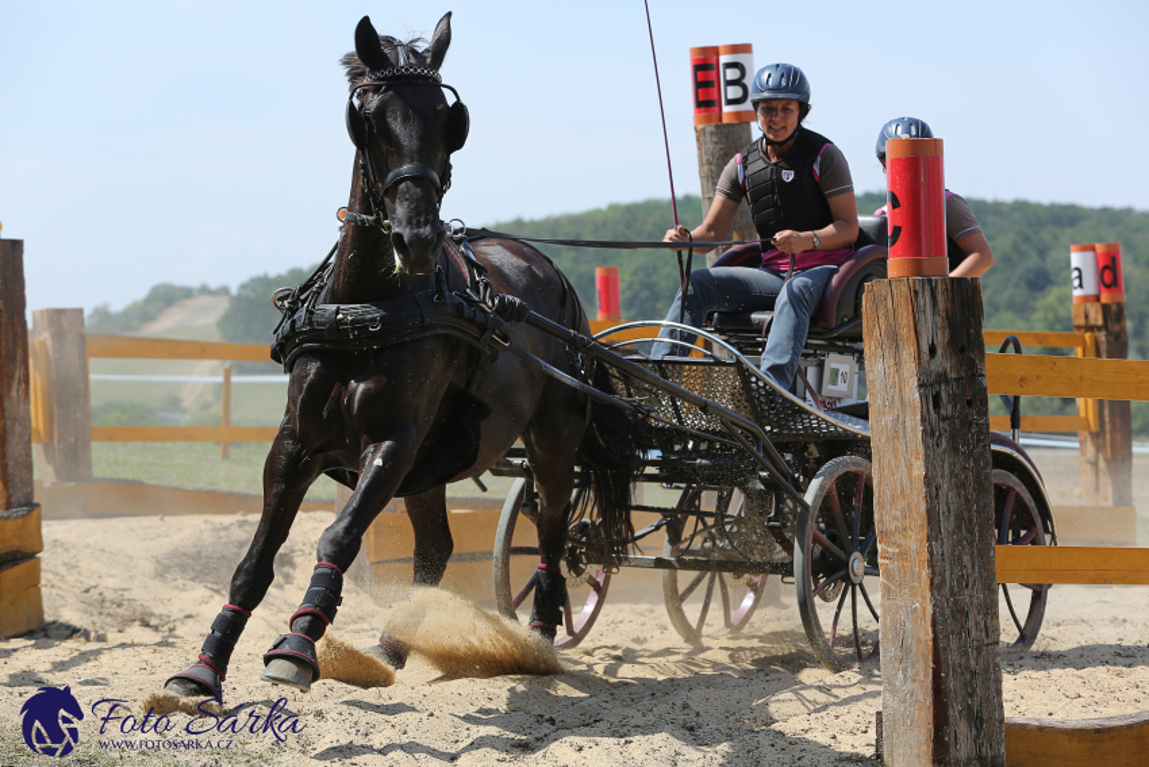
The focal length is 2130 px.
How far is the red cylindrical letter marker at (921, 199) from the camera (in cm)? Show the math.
Opposite edges: (915, 138), (918, 276)
True span parallel to the image plane ≈ 35.2 cm
Span in pixels = √((918 - 915)² + (276 - 138)²) = 138 px
Distance from the camera = focal length · true span / span in pixels = 2130 · 35.2 / 138 = 543.3 cm
